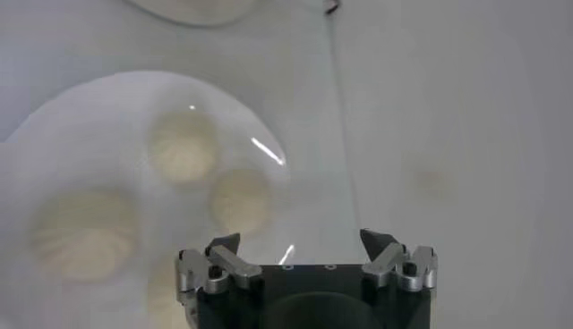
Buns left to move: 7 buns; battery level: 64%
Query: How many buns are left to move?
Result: There are 7 buns left to move.
Query: Give me the depth of pixel column 225, row 153. Give it in cm. Leave out the unit.
Result: 38.1
Query: Which is the more faraway one, the baozi at column 240, row 198 or pixel column 395, row 82?
Result: pixel column 395, row 82
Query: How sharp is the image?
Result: The image is rather soft and hazy, with the pale items looking blurry.
Query: I'd like to know the distance between pixel column 225, row 153 and the baozi at column 240, row 198. Give it in cm. Leave out the unit.
Result: 6.2
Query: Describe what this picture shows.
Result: A black and silver gripper is seen from above a white surface, with several pale, round, bun-like items on a white plate to the left.
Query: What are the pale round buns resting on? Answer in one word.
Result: Plate
